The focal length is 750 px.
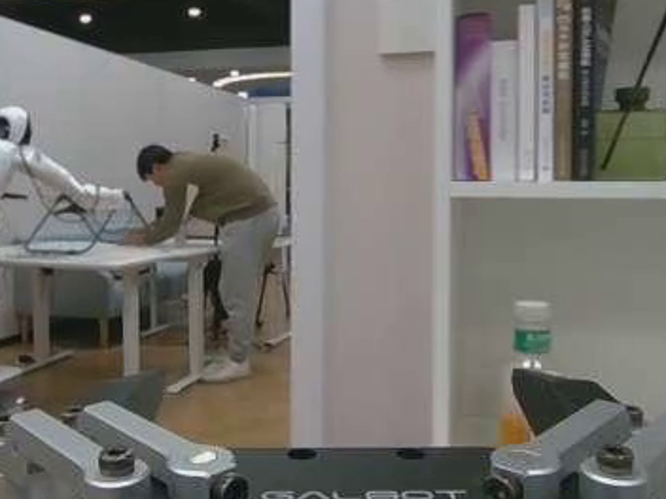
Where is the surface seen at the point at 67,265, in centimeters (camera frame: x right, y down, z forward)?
(-123.6, 7.2, 338.2)

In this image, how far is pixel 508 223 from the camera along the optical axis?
107.2 centimetres

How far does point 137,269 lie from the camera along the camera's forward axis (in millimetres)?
3417

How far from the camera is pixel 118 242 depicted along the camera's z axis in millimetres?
4198

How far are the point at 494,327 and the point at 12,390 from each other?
2516 mm

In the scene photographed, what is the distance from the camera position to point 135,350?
3.433m

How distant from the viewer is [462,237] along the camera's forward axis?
1.083 meters

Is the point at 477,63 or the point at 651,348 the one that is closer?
the point at 477,63

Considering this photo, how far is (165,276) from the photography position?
17.592 ft

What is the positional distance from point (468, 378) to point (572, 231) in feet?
0.856

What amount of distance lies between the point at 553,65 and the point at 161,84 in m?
5.877

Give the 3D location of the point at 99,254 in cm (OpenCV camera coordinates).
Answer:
(-117.7, 2.1, 366.5)

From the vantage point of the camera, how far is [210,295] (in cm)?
480.0

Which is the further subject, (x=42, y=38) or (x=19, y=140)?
(x=42, y=38)

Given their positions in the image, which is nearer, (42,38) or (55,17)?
(42,38)

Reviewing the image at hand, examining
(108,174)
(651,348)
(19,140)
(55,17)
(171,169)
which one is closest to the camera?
(651,348)

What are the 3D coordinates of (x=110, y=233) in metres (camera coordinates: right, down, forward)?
(-1.270, -0.095, 4.155)

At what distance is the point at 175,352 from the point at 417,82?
3799mm

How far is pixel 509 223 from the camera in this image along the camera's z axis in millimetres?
1072

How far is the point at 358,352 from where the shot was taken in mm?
1151

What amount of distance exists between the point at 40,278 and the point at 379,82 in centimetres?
345.1

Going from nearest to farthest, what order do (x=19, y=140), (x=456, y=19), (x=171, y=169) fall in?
(x=456, y=19)
(x=19, y=140)
(x=171, y=169)

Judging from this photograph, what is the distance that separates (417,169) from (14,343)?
426.9 centimetres
